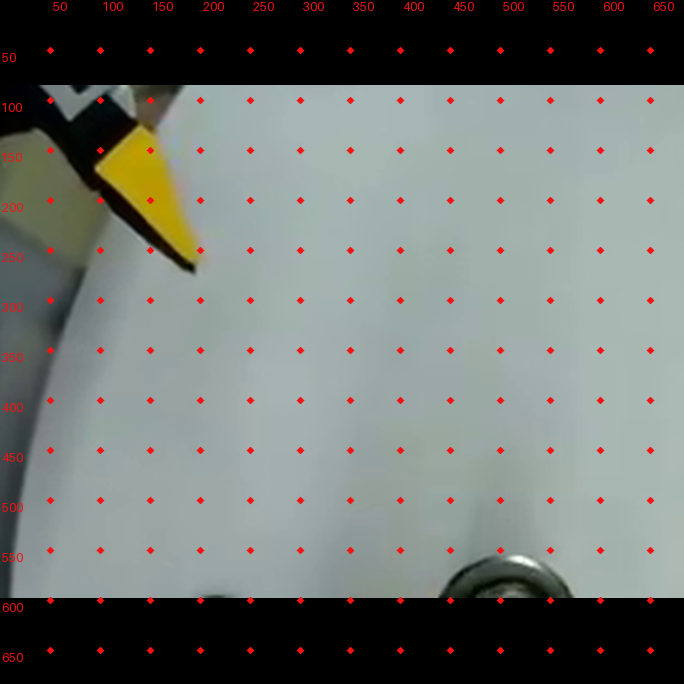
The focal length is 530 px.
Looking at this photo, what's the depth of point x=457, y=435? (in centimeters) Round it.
19 cm.

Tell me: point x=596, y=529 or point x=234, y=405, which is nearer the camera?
Point x=596, y=529.

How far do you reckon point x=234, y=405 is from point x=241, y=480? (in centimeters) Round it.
3 cm.

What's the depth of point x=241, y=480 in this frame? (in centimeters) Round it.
20 cm.

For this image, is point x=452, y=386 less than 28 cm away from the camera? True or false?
True.

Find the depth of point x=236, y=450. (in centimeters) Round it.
21 cm.

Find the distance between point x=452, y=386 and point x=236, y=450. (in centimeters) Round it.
9 cm.

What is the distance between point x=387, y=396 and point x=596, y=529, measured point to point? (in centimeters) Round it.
9 cm.

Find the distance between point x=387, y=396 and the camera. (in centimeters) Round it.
20 cm.

